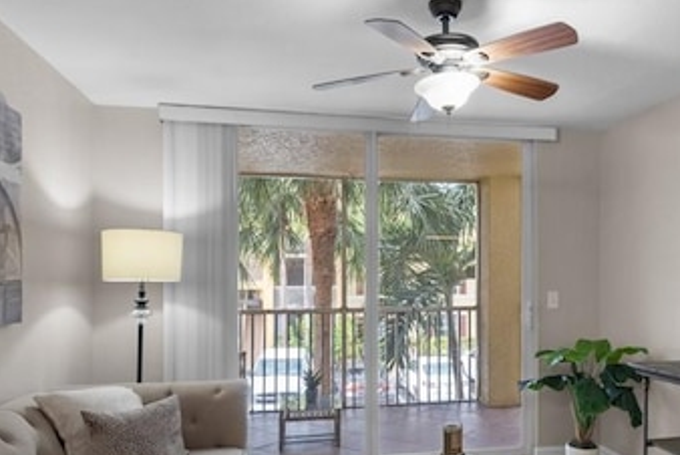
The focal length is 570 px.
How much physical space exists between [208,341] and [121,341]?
542 millimetres

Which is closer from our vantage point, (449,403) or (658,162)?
(658,162)

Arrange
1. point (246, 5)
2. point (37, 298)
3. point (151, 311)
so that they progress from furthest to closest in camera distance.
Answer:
point (151, 311), point (37, 298), point (246, 5)

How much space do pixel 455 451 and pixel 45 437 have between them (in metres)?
1.64

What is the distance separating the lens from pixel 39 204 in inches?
127

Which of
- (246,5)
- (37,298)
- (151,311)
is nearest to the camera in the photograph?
(246,5)

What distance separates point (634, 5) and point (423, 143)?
6.68ft

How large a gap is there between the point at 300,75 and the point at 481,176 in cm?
177

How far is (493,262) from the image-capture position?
4.52 meters

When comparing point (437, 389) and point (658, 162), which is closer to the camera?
point (658, 162)

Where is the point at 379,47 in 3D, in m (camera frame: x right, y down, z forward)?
(0.21, -0.87, 2.93)

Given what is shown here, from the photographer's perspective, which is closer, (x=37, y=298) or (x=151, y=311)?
(x=37, y=298)

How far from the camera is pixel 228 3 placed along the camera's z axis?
2.58 metres

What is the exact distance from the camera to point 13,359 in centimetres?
284

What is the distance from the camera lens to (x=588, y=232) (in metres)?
4.22

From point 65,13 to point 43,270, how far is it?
1.29 meters

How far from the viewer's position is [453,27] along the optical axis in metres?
2.66

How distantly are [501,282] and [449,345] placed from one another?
2.17ft

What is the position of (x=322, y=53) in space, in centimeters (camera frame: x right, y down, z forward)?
(-6, -86, 304)

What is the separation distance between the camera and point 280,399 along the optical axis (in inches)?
167

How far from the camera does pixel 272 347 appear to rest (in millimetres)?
4359

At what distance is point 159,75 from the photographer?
348 centimetres

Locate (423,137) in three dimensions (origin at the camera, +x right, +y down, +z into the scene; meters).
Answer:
(0.63, -0.64, 4.25)
